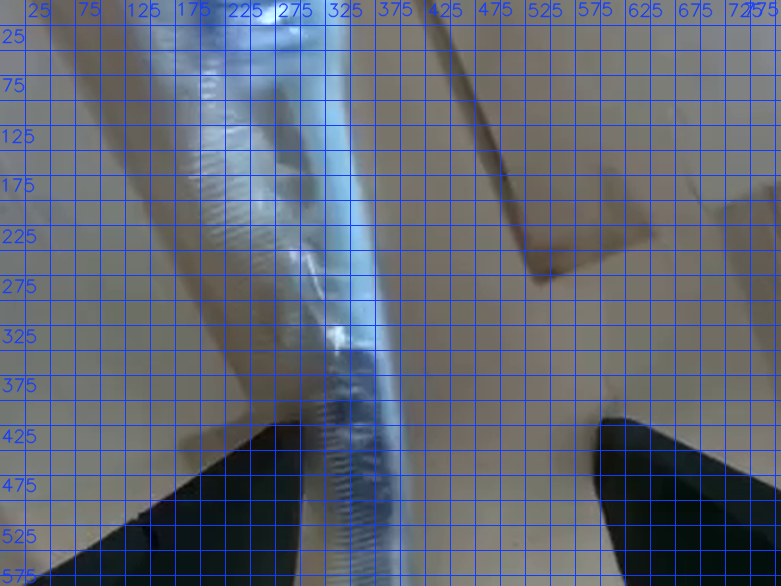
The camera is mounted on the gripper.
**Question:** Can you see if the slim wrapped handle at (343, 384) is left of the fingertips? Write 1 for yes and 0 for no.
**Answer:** 1

